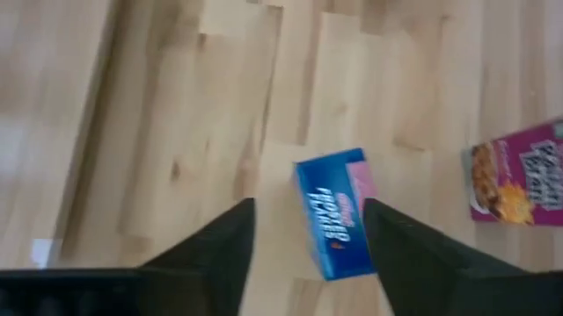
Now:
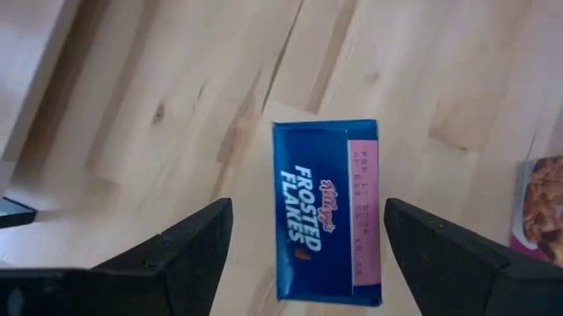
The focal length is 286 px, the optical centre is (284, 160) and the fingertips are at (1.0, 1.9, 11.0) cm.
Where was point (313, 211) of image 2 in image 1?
[339, 215]
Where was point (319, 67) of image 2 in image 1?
[299, 108]
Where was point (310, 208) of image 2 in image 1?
[336, 214]
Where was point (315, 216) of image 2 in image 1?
[340, 218]
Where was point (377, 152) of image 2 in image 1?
[368, 168]
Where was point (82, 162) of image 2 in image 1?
[114, 226]
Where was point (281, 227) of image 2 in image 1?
[318, 231]
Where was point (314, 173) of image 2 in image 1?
[331, 190]
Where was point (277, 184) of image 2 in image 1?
[307, 202]
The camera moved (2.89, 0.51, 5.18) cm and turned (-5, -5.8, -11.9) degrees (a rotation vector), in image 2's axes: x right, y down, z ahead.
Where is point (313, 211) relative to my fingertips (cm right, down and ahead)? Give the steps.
Match in image 1: (339, 215)
Lens distortion: small
Without the rotation = (339, 215) rotated by (5, 5.8, 11.9) degrees = (358, 204)
Shift in x = 358 - 313 = 45 px
Pixels from centre = 358 - 284 = 74 px
Depth = (focal length * move right - pixels from centre * move ahead) / shift = (286 * 2.89 - 74 * 5.18) / 45 = (826.54 - 383.32) / 45 = 443.22 / 45 = 9.8 cm
Right of the camera = (x - centre x) * depth / focal length = (313 - 284) * 9.8 / 286 = 1.0 cm
Down from the camera = (y - centre y) * depth / focal length = (211 - 160) * 9.8 / 286 = 1.7 cm
From the fingertips = (right, down, depth) - fingertips = (1.0, 1.7, 9.8) - (1.0, 1.9, 11.0) = (0.0, -0.2, -1.2) cm
If I closed now, would that point be between the fingertips? yes
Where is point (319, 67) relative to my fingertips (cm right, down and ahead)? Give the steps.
Match in image 1: (299, 108)
Lens distortion: small
Without the rotation = (299, 108) rotated by (5, 5.8, 11.9) degrees = (342, 89)
Shift in x = 342 - 319 = 23 px
Pixels from centre = 342 - 284 = 58 px
Depth = (focal length * move right - pixels from centre * move ahead) / shift = (286 * 2.89 - 58 * 5.18) / 23 = (826.54 - 300.44) / 23 = 526.1 / 23 = 22.9 cm
Right of the camera = (x - centre x) * depth / focal length = (319 - 284) * 22.9 / 286 = 2.8 cm
Down from the camera = (y - centre y) * depth / focal length = (67 - 160) * 22.9 / 286 = -7.4 cm
From the fingertips = (right, down, depth) - fingertips = (2.8, -7.4, 22.9) - (1.0, 1.9, 11.0) = (1.8, -9.3, 11.9) cm
If I closed now, would that point be between the fingertips? no
